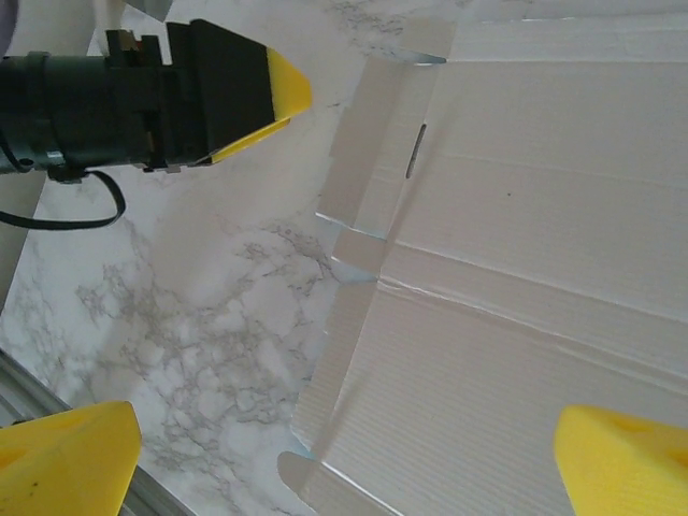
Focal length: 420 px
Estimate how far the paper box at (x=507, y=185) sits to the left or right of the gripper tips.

Right 9.7 centimetres.

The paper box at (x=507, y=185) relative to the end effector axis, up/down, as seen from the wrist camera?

Up 0.7 centimetres.

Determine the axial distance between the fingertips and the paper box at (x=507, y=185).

18.4 centimetres.

